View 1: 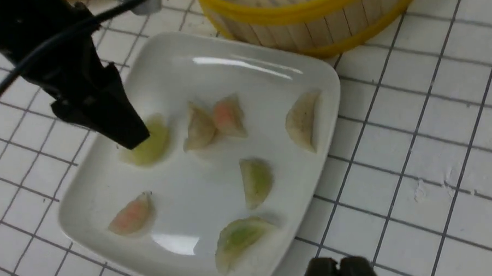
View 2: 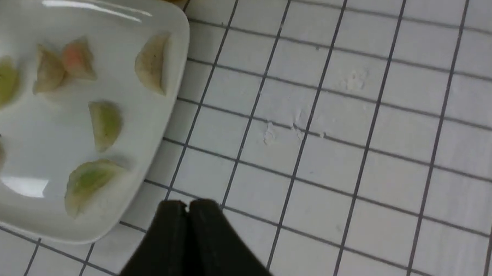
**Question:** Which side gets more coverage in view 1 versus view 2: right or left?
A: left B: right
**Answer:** A

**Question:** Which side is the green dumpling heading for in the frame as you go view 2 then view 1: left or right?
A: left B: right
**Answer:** B

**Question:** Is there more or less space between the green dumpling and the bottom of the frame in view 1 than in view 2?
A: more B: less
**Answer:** B

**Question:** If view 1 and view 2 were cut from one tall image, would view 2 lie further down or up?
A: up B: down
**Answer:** B

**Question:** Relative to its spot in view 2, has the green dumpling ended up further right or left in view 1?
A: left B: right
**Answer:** B

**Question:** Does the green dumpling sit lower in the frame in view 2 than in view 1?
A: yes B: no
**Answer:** B

